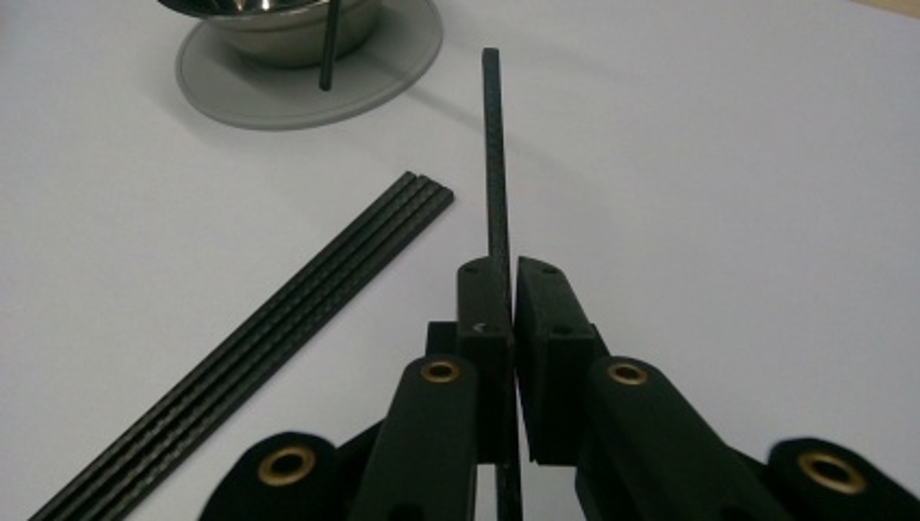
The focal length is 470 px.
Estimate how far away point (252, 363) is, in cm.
17.1
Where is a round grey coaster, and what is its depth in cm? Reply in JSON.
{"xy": [257, 96], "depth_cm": 25.5}
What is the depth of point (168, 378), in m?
0.17
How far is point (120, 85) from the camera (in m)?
0.28
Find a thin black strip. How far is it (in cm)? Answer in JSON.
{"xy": [129, 469], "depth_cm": 15.4}
